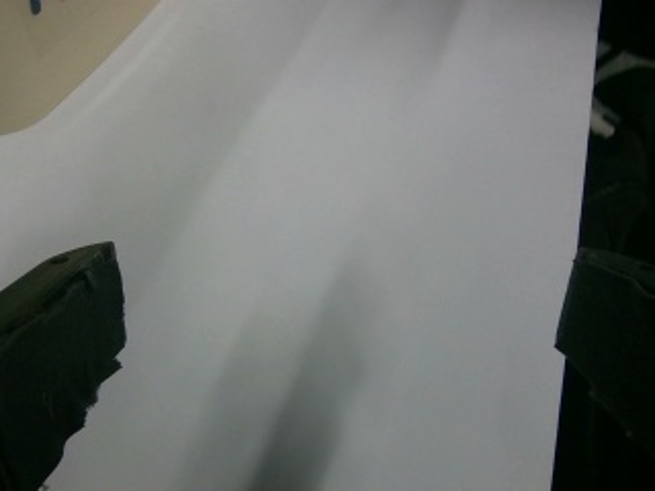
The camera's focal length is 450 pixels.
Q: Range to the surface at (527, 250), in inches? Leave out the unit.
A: 8.0
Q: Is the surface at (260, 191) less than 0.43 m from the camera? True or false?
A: true
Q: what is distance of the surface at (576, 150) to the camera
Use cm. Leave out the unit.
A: 24.0
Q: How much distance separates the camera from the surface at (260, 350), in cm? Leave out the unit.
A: 15.3
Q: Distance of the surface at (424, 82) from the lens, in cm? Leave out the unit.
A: 23.6
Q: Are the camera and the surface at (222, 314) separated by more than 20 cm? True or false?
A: false
